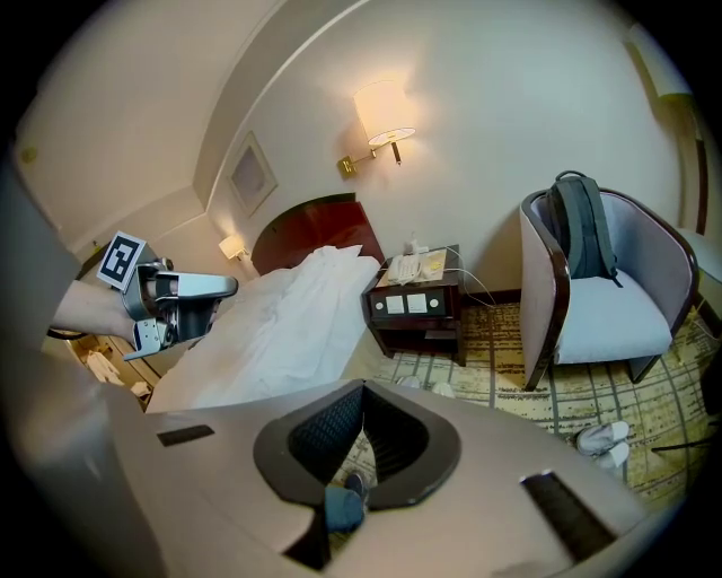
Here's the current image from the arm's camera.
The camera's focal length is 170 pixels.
When the spot at pixel (239, 273) and the spot at pixel (314, 139) are compared by distance to the camera, the closer is the spot at pixel (314, 139).
The distance from the spot at pixel (298, 241) to the spot at pixel (320, 324) is 1.133 meters.
Weighing the spot at pixel (298, 409) against the spot at pixel (298, 241) for camera distance, the nearer is the spot at pixel (298, 409).
Checking the spot at pixel (284, 273) against the spot at pixel (328, 307), the one with less depth is the spot at pixel (328, 307).
The image puts the spot at pixel (320, 324) at a depth of 0.735 meters.
The real-world distance between the spot at pixel (314, 139) and the spot at pixel (328, 307) is approximately 1.142 meters.
